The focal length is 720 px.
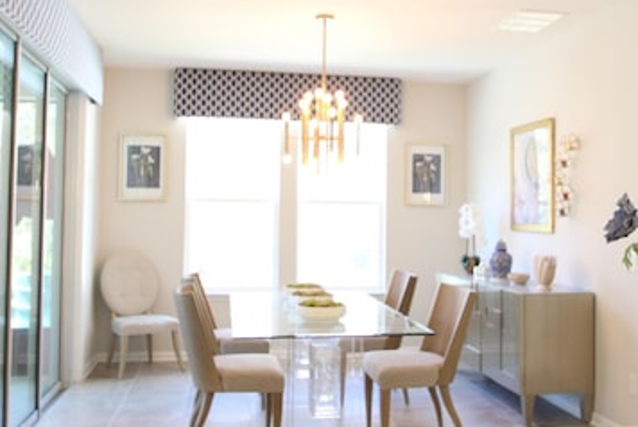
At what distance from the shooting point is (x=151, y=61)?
6.40 meters

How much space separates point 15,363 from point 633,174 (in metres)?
3.78

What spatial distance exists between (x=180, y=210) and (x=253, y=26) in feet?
7.30

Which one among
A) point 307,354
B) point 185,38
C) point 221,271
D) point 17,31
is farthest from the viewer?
point 221,271

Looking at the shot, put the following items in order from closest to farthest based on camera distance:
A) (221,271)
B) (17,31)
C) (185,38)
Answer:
(17,31) → (185,38) → (221,271)

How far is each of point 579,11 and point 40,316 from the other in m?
4.04

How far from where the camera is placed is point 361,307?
479 cm

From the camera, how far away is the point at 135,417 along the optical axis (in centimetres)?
484

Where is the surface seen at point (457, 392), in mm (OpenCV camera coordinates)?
(1052, 1344, 5461)

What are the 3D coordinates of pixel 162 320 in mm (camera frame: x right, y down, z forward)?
(-1285, 874, 6113)

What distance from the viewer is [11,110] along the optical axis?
3.99 meters

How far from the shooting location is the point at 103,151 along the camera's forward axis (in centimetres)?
660

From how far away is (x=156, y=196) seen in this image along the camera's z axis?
6667 mm

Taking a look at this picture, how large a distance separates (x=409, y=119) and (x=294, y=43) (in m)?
1.83

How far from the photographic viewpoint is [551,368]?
459cm

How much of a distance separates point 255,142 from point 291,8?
2.43 meters

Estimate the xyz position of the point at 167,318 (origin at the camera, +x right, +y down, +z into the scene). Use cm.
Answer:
(-125, 87, 618)

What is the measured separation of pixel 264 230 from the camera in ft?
22.7

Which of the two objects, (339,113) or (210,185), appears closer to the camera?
(339,113)

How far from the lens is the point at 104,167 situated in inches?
259

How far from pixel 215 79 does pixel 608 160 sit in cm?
360

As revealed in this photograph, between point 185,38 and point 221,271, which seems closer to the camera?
point 185,38

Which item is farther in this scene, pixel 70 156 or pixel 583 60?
pixel 70 156
